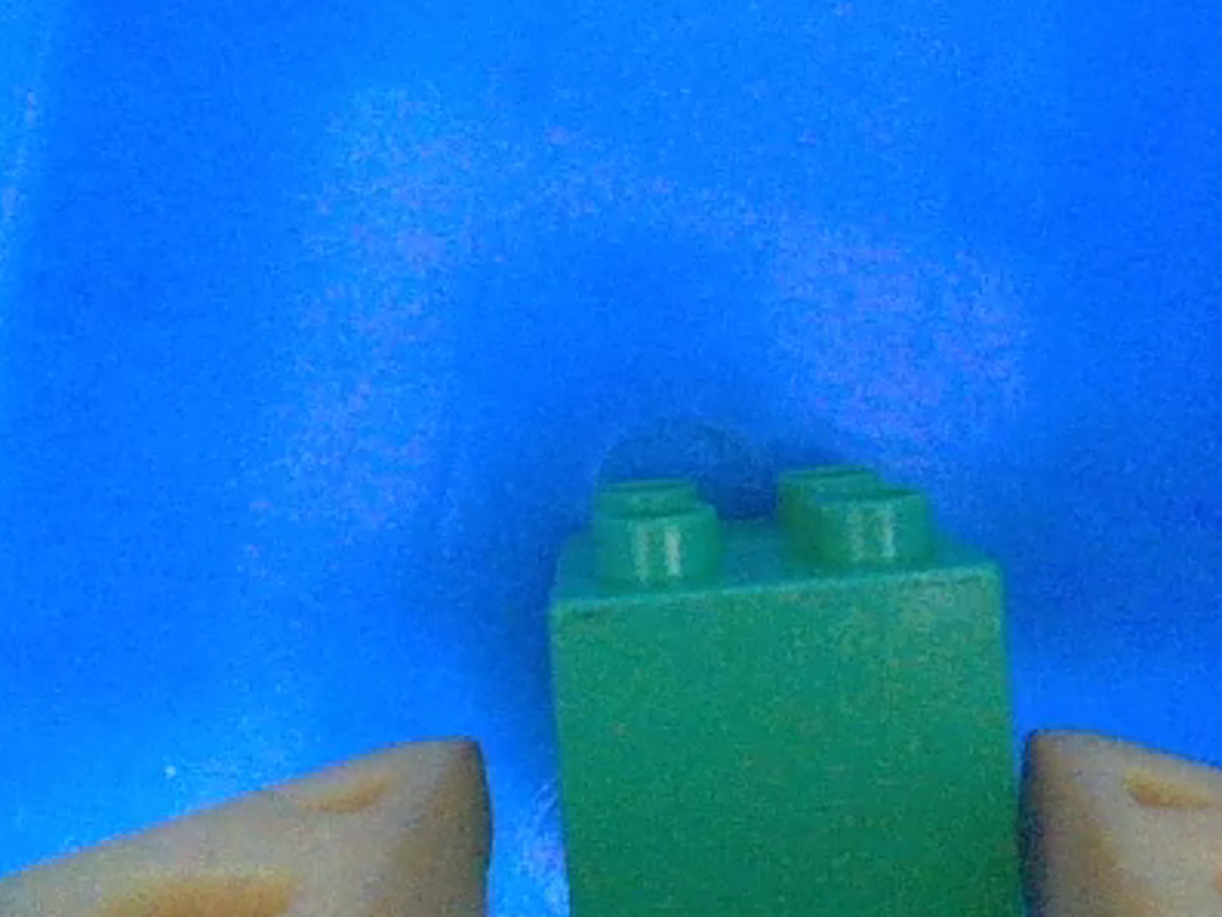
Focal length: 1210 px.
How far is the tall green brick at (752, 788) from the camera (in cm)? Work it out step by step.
Actual size: about 3.2 cm
Edge pixels: (566, 802), (1014, 769)
Apparent size = sqrt((1014 - 566)^2 + (802 - 769)^2) = 449 px
Depth = focal length * actual size / apparent size = 1210 * 3.2 / 449 = 8.6 cm
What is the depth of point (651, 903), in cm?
8.4
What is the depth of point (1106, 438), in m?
0.117
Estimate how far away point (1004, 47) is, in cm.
11.6
